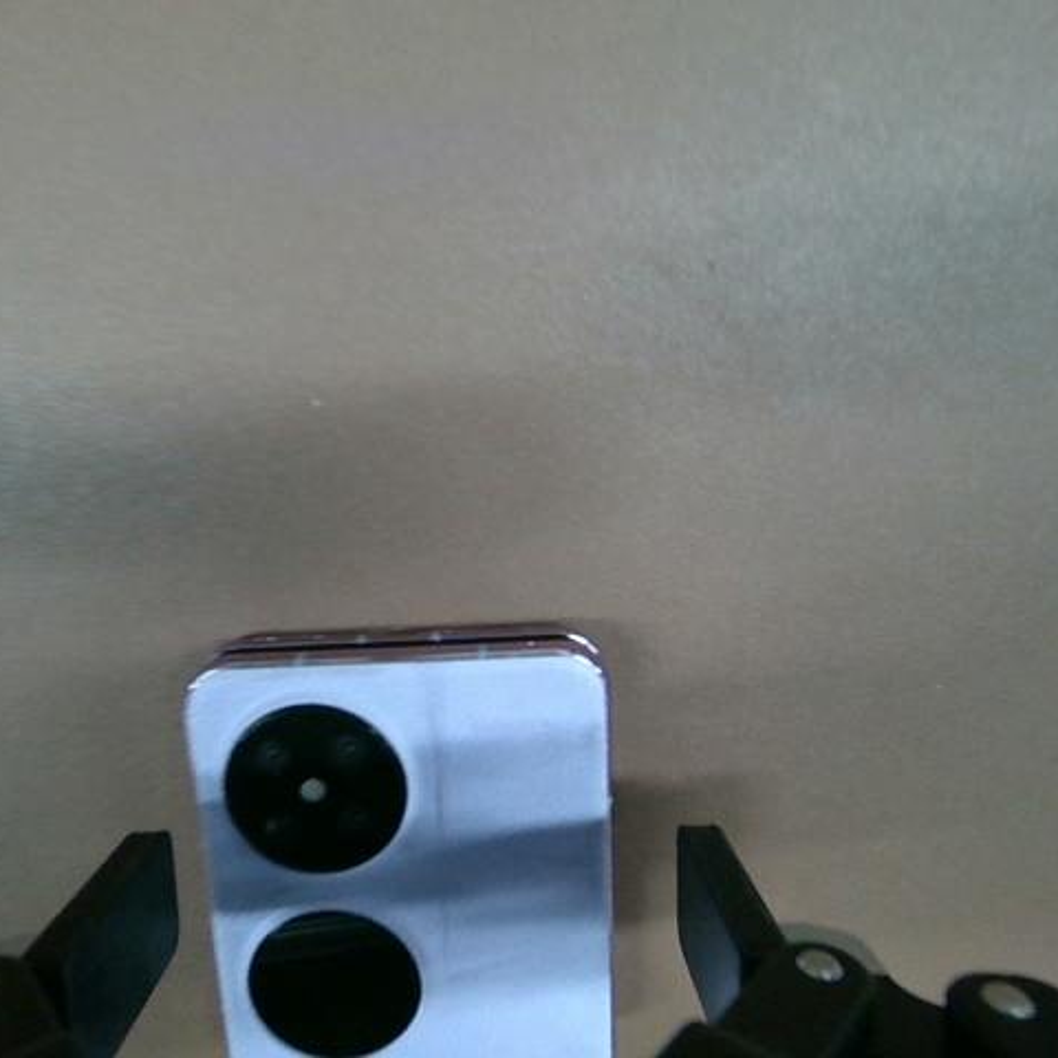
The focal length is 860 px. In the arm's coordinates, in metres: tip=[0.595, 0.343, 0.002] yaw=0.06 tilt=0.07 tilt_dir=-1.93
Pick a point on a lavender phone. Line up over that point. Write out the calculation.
Lavender phone: at (402, 849)
Spot straight below the gripper: (427, 842)
Gap right in the picture ≈ -0.004 m
Gap up in the picture ≈ 0.007 m
Picture right, in the arm's axes = (cos(yaw), sin(yaw)) = (cos(0.06), sin(0.06)) = (0.998, 0.060)
Picture up, in the arm's axes = (-sin(yaw), cos(yaw)) = (-0.060, 0.998)
Move = gap right × picture right + gap up × picture up = -0.004 × (0.998, 0.060) + 0.007 × (-0.060, 0.998) = (-0.004, 0.007) m
Goal = tip + move = (0.595, 0.343) + (-0.004, 0.007) = (0.591, 0.350) m
Length of the move = √((-0.004)² + 0.007²) = 0.008 m
Lined up to begin with (within 0.02 m)? 0.008 < 0.02, so yes
